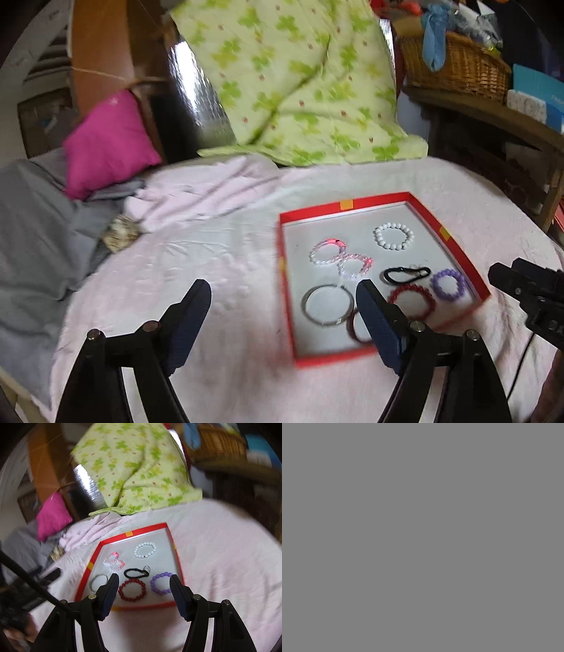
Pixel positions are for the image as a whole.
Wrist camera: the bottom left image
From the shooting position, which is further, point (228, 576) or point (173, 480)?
point (173, 480)

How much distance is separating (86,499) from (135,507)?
62.8 cm

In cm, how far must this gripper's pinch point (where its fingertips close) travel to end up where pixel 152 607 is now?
8.5

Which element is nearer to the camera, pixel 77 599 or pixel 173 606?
pixel 173 606

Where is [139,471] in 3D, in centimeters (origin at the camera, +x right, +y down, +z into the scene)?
(-2.5, -59.8, 69.8)

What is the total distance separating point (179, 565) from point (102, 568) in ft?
0.754

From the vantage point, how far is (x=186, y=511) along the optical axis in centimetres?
45.7

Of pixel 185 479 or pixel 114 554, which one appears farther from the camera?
pixel 185 479

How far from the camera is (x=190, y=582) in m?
0.204

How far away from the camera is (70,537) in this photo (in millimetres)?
596

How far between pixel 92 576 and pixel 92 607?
272mm

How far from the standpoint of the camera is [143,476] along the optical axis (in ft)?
2.296

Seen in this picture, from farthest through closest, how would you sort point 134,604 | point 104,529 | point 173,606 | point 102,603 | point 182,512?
point 104,529, point 182,512, point 134,604, point 173,606, point 102,603

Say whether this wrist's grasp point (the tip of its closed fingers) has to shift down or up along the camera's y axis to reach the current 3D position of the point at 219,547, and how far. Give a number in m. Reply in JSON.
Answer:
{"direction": "up", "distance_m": 0.034}

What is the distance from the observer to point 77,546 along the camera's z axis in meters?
0.577

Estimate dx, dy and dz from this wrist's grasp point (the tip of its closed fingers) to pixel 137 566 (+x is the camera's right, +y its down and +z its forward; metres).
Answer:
(-0.016, 0.013, 0.150)

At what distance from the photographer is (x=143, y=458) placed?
2.089 feet

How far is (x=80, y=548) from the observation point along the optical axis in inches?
21.45

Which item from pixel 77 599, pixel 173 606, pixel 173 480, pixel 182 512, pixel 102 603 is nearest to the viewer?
pixel 102 603

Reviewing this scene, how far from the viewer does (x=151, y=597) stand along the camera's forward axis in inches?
7.91

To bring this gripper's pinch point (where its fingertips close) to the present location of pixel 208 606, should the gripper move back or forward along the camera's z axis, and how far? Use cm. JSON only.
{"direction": "back", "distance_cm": 6.9}

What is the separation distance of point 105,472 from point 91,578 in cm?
84.1

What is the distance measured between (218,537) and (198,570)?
0.139 metres

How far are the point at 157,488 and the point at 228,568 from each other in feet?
2.215

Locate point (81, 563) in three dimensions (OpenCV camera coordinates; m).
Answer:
(-0.249, 0.067, 0.383)

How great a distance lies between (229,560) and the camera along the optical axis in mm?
202

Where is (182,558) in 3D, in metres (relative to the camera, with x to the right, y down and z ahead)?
(0.097, 0.029, 0.257)
